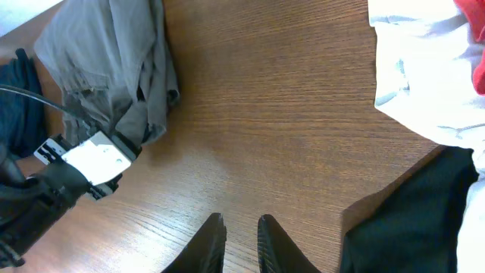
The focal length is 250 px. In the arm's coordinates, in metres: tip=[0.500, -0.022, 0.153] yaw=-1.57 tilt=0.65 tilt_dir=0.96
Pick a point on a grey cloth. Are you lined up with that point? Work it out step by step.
Grey cloth: at (108, 23)
Where the gripper would land if it went straight down: (332, 162)
Offset right in the image ≈ -0.275 m
Offset up in the image ≈ 0.165 m
Image right, in the arm's axes = (cos(yaw), sin(yaw)) = (cos(-1.57), sin(-1.57)) = (0.001, -1.000)
Image up, in the arm's axes = (-sin(yaw), cos(yaw)) = (1.000, 0.001)
Move = offset right × image right + offset up × image up = -0.275 × (0.001, -1.000) + 0.165 × (1.000, 0.001) = (0.165, 0.275) m
Target = tip + move = (0.500, -0.022) + (0.165, 0.275) = (0.665, 0.253) m
Length of the move = √(0.165² + 0.275²) = 0.321 m
Lined up (within 0.02 m)? 0.321 ≥ 0.02, so no
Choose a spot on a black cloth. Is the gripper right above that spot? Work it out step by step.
Black cloth: at (403, 241)
Where the gripper would land if it went straight down: (332, 162)
Offset right in the image ≈ 0.059 m
Offset up in the image ≈ -0.055 m
Image right, in the arm's axes = (cos(yaw), sin(yaw)) = (cos(-1.57), sin(-1.57)) = (0.001, -1.000)
Image up, in the arm's axes = (-sin(yaw), cos(yaw)) = (1.000, 0.001)
Move = offset right × image right + offset up × image up = 0.059 × (0.001, -1.000) + (-0.055) × (1.000, 0.001) = (-0.055, -0.059) m
Target = tip + move = (0.500, -0.022) + (-0.055, -0.059) = (0.445, -0.081) m
Length of the move = √((-0.055)² + (-0.059)²) = 0.081 m
Lined up (within 0.02 m)? 0.081 ≥ 0.02, so no
